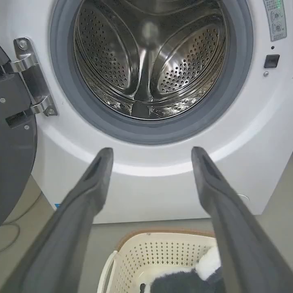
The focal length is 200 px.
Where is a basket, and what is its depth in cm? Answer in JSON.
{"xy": [149, 256], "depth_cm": 50.5}
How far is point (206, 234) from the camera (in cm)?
43.7
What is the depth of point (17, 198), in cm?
37.1
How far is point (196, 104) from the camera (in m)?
0.449
